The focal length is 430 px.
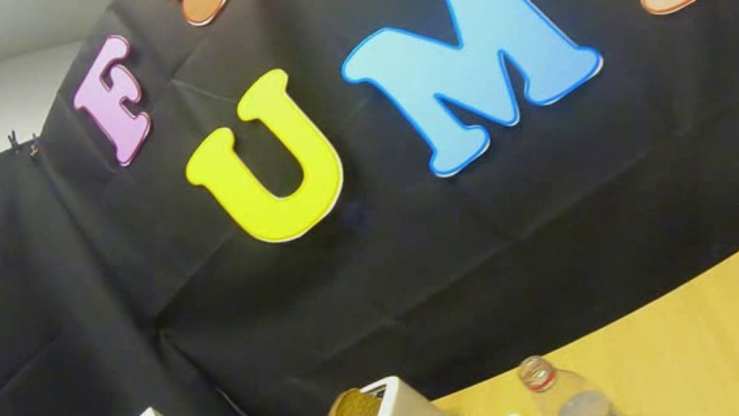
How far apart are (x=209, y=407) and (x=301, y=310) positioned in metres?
0.44

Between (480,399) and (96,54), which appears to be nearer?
(480,399)

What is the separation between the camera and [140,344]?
0.95m

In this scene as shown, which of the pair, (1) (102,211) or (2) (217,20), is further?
(1) (102,211)

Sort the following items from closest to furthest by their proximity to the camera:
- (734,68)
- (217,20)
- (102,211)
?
(734,68) → (217,20) → (102,211)

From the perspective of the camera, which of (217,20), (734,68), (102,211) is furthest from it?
(102,211)

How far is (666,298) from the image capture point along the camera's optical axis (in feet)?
1.64

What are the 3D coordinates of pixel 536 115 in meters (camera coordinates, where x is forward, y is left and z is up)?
(0.612, -0.257, 0.171)

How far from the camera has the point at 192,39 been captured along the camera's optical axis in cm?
77.9

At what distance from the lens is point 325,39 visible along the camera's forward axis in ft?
2.29

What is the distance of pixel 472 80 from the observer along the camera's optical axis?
63.3 cm

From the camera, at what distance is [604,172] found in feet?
1.94

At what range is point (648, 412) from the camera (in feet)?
1.17

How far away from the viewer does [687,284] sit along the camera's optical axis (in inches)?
19.00

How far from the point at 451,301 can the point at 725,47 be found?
0.72 meters

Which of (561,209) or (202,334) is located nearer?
(561,209)

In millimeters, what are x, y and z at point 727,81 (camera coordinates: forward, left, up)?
(464, -557, 263)

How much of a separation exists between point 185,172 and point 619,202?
0.85 m

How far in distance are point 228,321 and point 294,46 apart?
685 mm

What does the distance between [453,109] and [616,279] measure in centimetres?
42.8

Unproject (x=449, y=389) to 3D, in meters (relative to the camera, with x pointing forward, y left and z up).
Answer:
(0.809, -0.167, -0.436)

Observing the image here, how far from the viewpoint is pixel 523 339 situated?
71.7 centimetres

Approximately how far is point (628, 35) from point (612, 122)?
6.67 inches
